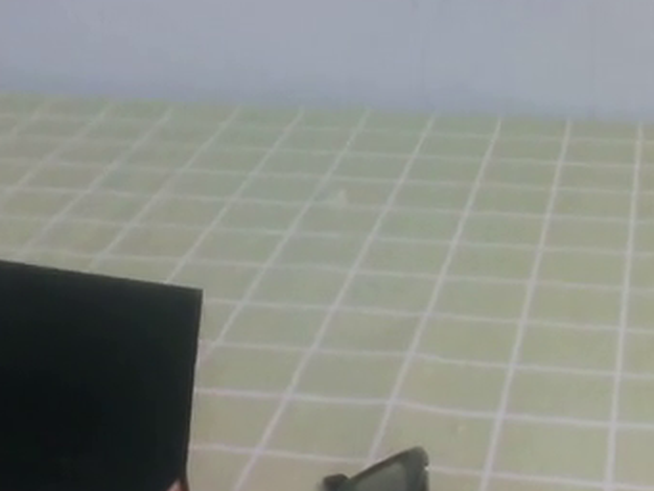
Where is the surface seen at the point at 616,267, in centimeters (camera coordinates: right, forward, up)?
(15.7, 62.2, -1.2)

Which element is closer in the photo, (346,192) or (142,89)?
(346,192)

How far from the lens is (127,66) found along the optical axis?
0.90 m

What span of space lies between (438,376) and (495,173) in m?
0.24

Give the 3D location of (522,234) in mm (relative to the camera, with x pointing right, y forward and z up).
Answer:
(113, 666, 6)

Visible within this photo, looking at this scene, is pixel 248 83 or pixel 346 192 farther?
pixel 248 83

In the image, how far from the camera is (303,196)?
730mm

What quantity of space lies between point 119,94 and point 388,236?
322 millimetres

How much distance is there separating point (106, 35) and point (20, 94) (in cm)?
8.0

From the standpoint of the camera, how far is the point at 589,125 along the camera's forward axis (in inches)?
31.89

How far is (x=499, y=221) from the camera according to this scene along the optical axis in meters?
0.68

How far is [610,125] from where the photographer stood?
0.81 metres

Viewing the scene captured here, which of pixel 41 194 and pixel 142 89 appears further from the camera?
pixel 142 89

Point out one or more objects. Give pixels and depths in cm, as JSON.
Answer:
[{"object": "case", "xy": [0, 442], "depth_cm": 43.0}]

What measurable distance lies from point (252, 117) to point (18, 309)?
0.44 metres

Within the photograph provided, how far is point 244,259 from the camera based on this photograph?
0.66m

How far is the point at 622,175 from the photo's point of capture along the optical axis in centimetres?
73.0

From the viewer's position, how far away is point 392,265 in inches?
25.28
